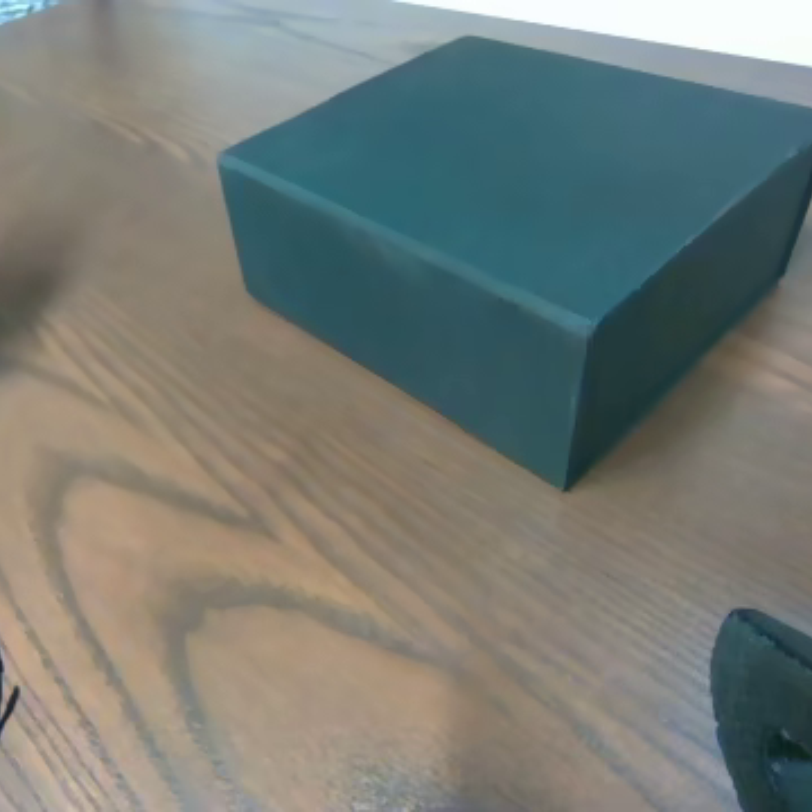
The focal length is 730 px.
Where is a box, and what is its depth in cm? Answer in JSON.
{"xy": [519, 217], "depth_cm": 27.3}
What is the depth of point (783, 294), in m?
0.351
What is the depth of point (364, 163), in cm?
31.7
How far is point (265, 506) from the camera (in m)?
0.295
